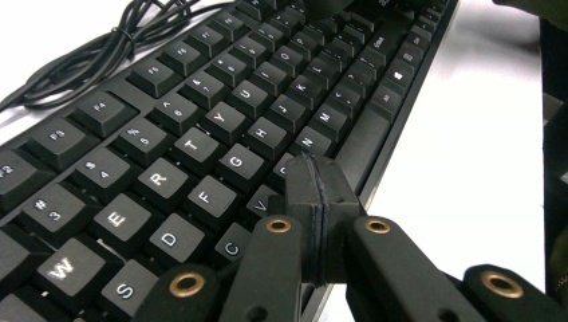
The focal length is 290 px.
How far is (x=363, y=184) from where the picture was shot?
0.129m

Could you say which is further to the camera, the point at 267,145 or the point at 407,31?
the point at 407,31

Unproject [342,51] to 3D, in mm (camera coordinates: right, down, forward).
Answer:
(36, -65, 172)

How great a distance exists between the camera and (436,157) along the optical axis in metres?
0.165

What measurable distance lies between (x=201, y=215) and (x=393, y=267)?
70mm

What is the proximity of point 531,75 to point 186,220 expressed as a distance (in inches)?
11.34

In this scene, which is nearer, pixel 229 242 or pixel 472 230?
pixel 229 242

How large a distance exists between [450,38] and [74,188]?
283 mm

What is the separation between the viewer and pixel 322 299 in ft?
0.313

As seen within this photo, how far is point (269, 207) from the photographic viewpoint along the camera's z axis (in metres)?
0.084

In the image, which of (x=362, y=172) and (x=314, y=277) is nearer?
(x=314, y=277)

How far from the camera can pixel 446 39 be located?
0.792 feet

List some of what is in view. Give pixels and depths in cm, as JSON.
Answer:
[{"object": "keyboard", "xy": [201, 134], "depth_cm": 11.9}]

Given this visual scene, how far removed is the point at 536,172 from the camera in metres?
0.173

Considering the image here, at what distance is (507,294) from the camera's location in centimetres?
5.0

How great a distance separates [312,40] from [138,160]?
118 millimetres

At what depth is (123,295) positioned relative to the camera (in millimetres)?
85

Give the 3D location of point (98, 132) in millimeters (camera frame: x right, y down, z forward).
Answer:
(-73, -11, 114)
